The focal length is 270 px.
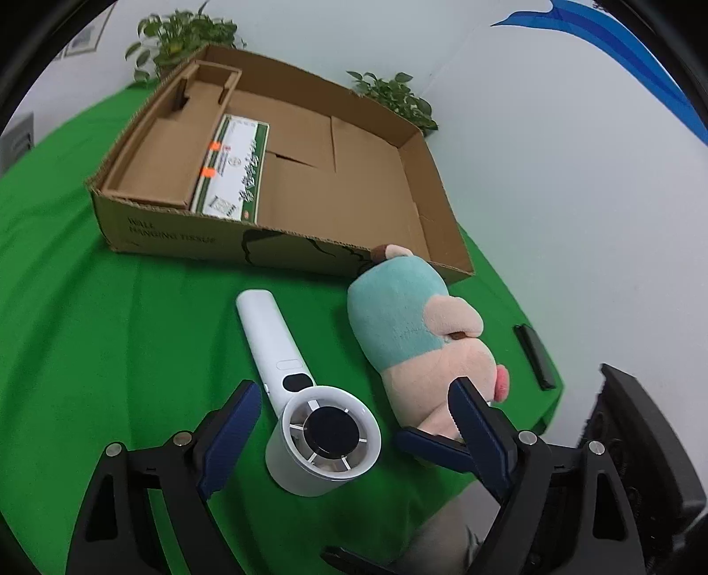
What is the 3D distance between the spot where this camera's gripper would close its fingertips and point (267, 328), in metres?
0.099

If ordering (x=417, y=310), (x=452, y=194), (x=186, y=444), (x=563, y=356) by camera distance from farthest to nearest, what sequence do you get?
(x=452, y=194) > (x=563, y=356) > (x=417, y=310) > (x=186, y=444)

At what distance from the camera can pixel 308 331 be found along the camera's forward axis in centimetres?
25.4

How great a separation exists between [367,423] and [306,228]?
231mm

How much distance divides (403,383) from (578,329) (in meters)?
0.664

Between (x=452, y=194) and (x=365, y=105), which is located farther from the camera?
(x=452, y=194)

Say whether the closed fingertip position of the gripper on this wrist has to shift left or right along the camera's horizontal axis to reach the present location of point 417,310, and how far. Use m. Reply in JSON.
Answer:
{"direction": "right", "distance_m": 0.056}

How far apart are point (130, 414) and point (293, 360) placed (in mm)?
129

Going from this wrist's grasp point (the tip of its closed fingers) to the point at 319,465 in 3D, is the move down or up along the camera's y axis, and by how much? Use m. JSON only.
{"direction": "down", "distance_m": 0.056}

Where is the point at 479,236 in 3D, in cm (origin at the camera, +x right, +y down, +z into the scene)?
(43.0, -23.9, 83.8)

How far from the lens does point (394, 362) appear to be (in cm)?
23.3

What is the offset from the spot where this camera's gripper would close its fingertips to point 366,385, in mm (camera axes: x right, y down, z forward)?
(13, 42, 127)

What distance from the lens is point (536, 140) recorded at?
627 millimetres

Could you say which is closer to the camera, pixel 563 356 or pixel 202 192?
pixel 202 192

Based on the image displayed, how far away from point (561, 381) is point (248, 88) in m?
1.003

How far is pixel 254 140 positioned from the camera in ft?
0.860

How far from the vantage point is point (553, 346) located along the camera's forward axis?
0.619 m

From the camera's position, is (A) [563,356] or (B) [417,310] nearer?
(B) [417,310]

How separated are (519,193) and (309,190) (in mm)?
740

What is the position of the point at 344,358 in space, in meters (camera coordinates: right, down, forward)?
(-0.007, 0.051, 0.262)

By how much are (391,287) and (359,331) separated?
0.171ft

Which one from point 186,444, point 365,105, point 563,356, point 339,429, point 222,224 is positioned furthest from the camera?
point 563,356

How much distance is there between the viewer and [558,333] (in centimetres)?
61.0

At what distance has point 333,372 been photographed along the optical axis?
0.246 m

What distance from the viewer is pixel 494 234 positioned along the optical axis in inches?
31.14

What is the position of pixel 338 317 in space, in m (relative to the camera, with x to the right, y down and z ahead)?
(-0.014, 0.011, 0.287)

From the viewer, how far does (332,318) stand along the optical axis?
0.920 ft
